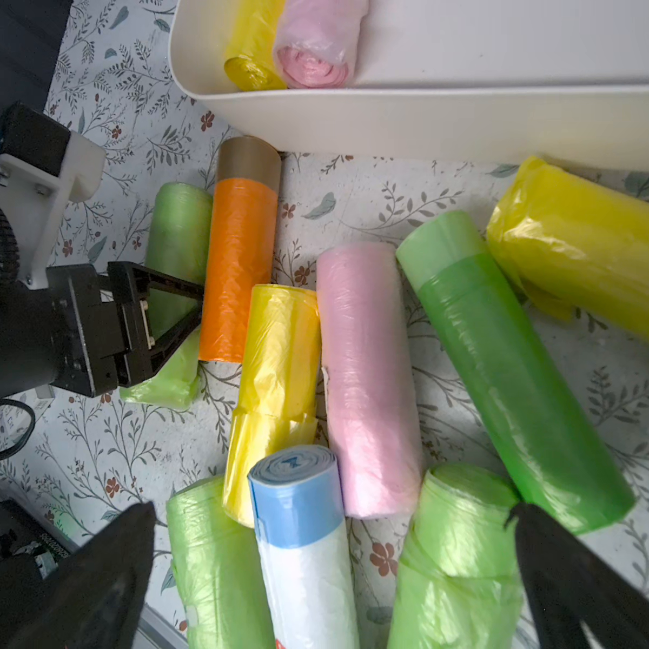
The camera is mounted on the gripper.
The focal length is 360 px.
Input: Pushing the green roll at pixel (554, 454) leftward: does that bring it nearer the image centre?
Output: yes
Input: Which direction, left or right, must x grow across the image so that the green roll at pixel (554, 454) gets a smaller x than the pink roll at pixel (366, 361)?
Output: left
Input: Measuring in pixels up from the bottom edge of the photo, is the pink roll at pixel (366, 361) at a lesser height than the blue-and-white roll at pixel (294, 481)?
Output: no
